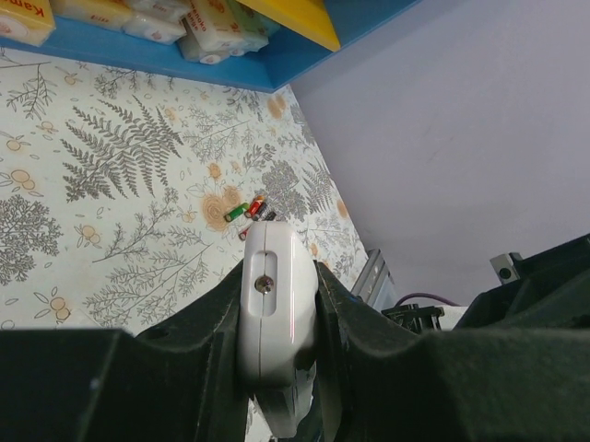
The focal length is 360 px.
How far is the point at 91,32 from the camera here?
33.4cm

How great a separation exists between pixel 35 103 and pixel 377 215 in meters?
0.641

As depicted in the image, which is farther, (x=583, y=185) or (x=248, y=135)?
(x=583, y=185)

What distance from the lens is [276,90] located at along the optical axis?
0.624 m

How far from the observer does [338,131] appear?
0.753 m

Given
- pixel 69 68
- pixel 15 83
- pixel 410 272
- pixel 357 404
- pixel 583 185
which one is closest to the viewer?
pixel 357 404

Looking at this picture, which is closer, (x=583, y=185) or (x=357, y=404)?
(x=357, y=404)

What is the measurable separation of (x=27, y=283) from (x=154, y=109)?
223 mm

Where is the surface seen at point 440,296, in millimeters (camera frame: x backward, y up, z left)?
(-789, -159, -334)

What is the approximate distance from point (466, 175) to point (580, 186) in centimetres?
18.0

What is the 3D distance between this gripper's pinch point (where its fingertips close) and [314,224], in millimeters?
465

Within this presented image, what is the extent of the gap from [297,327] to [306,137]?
63.7 cm

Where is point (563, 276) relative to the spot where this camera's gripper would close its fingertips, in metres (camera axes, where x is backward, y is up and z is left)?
(-0.014, -0.006, -0.128)

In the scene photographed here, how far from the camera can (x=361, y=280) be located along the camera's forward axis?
696mm

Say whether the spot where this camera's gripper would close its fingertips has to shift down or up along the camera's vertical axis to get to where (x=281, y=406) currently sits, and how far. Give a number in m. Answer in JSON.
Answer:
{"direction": "down", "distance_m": 0.033}

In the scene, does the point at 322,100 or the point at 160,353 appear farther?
the point at 322,100

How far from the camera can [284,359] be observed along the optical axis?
0.089 metres

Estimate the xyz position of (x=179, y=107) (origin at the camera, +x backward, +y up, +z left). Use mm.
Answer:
(-422, 137, 127)

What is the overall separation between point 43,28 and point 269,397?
315 millimetres

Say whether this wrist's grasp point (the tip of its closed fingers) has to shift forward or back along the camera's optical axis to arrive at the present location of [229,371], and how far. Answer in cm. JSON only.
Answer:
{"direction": "back", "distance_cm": 7.0}

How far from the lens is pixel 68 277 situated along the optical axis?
26.3 cm

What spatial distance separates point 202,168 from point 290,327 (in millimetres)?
357

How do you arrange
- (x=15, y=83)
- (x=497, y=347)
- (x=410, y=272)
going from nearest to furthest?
(x=497, y=347) → (x=15, y=83) → (x=410, y=272)

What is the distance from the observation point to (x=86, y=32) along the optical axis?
12.95 inches

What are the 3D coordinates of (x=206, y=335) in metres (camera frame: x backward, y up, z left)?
(-0.072, -0.022, 0.016)

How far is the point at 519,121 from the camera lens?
61.8cm

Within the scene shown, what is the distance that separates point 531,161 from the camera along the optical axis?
0.631 meters
